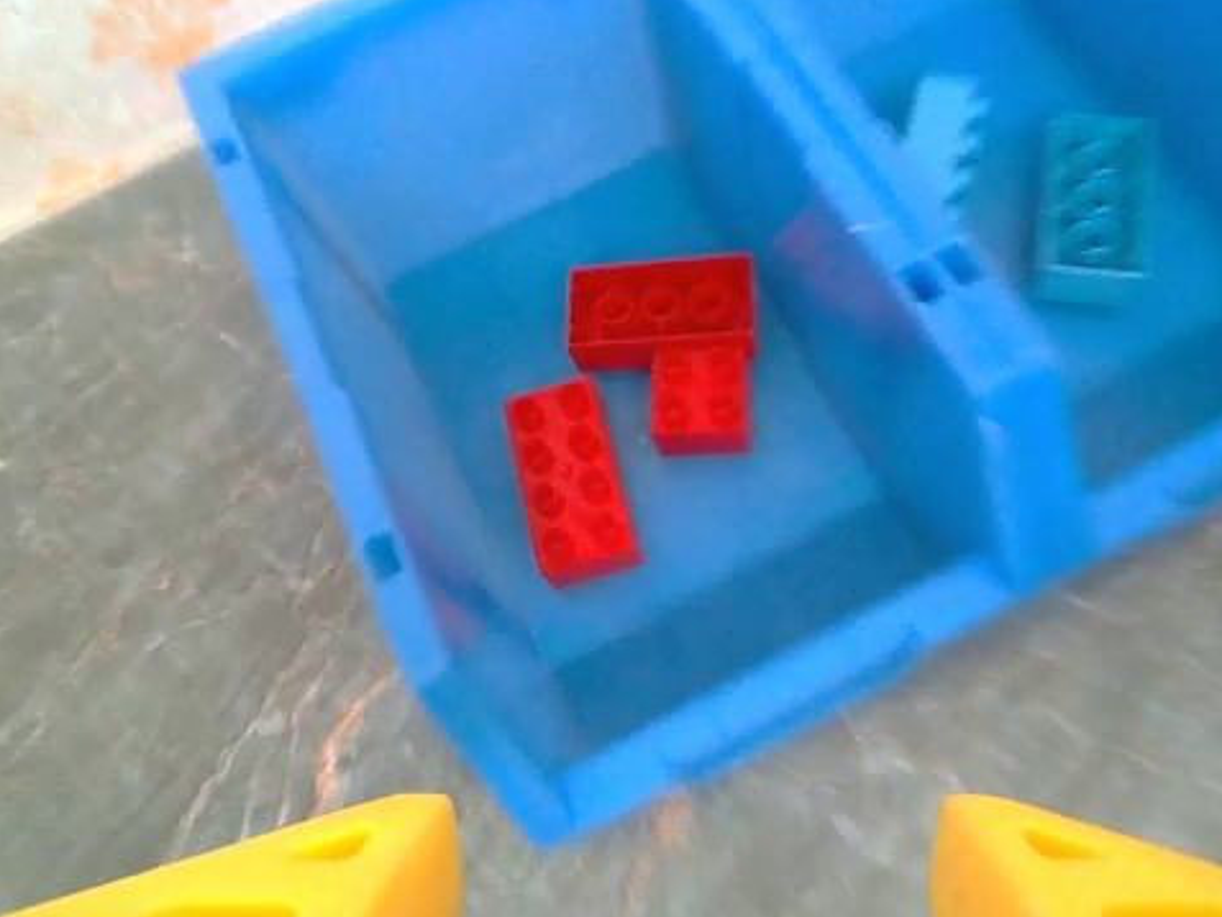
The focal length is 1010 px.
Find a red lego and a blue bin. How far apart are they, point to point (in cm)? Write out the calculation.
Red lego: at (631, 311), depth ≈ 34.6 cm
Blue bin: at (672, 62), depth ≈ 33.6 cm
Offset across the image ≈ 8.3 cm
Depth offset = 34.6 - 33.6 = 1.0 cm
Distance = √(offset across the image² + depth offset²) = √(8.3² + 1.0²) = 8.4 cm
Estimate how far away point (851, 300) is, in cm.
27.6
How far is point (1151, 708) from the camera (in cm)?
30.2
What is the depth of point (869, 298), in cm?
26.0
